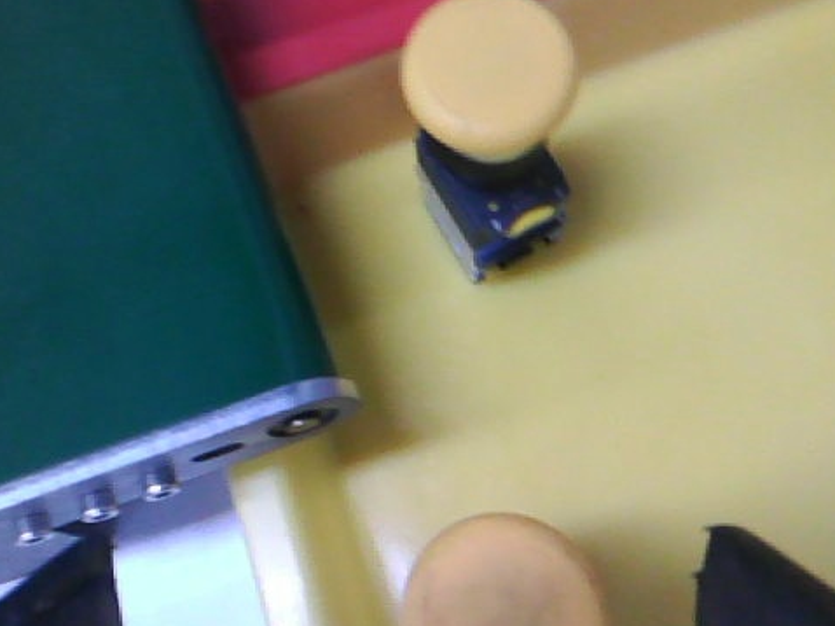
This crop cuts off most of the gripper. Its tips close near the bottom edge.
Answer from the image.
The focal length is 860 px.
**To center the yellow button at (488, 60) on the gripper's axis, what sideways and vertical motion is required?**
14 millimetres to the right, 66 millimetres up.

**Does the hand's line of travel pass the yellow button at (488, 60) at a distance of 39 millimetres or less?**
Nope.

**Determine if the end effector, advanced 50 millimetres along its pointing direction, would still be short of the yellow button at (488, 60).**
Yep.

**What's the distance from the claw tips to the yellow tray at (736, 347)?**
About 160 millimetres.

